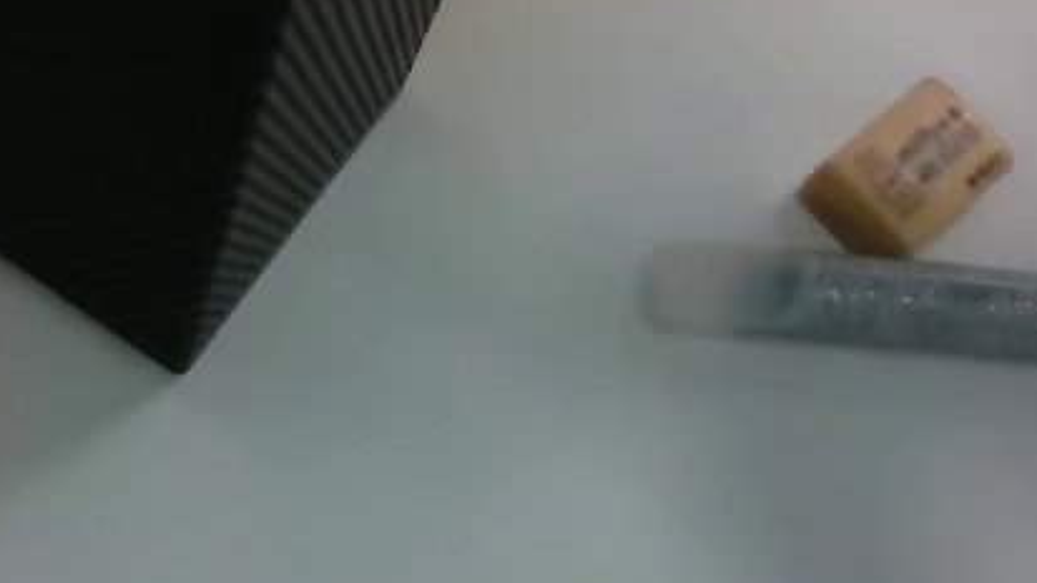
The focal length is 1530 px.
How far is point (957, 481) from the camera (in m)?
0.270
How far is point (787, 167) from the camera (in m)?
0.287
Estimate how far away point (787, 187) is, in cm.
28.6
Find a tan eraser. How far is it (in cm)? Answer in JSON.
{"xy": [907, 164], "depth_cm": 27.9}
